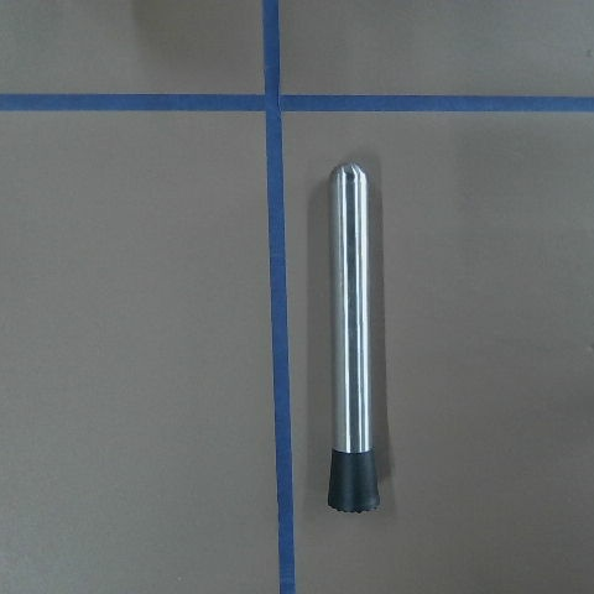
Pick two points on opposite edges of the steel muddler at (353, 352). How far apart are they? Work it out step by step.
Real span ≈ 20.8 cm
Edges: (353, 163), (353, 511)
Apparent span = 511 - 163 = 348 px
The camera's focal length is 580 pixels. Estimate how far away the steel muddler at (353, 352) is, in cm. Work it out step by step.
Distance from the camera = focal length × real span / apparent span = 580 × 20.8 / 348 = 34.7 cm
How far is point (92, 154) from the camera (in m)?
0.343
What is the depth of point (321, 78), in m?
0.355
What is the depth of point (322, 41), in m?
0.354
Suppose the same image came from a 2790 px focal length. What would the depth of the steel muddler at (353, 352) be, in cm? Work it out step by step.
Distance from the camera = focal length × real span / apparent span = 2790 × 20.8 / 348 = 166.8 cm
